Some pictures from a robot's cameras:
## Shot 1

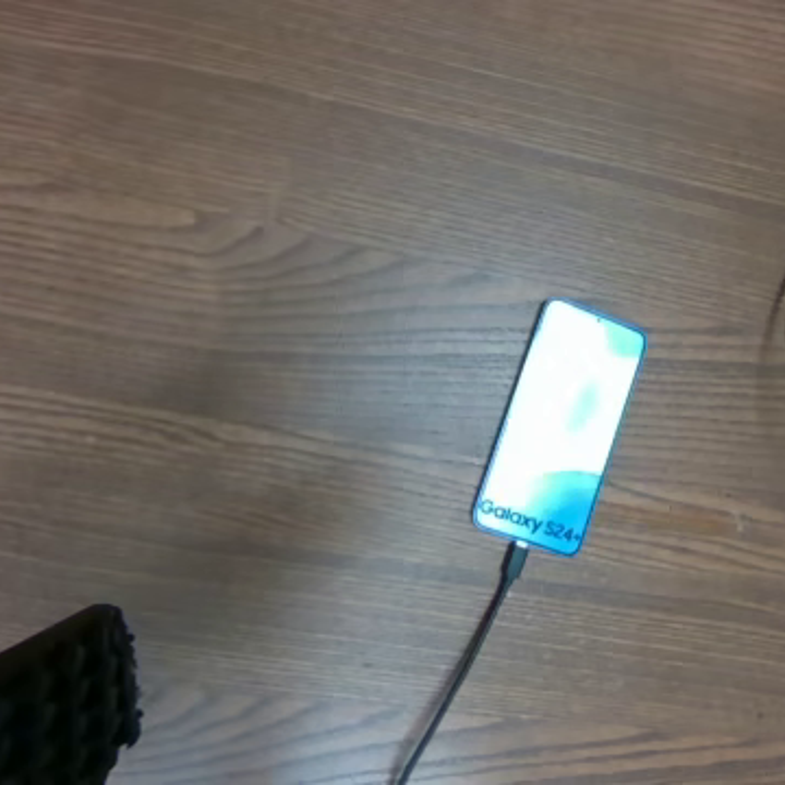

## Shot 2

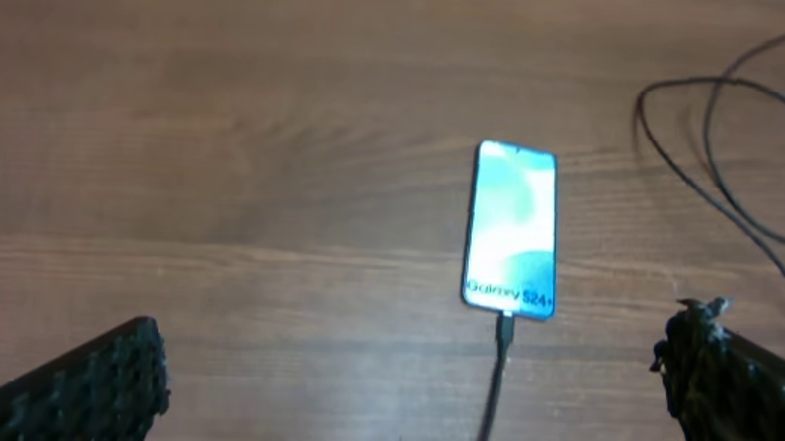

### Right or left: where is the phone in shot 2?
right

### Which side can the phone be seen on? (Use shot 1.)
right

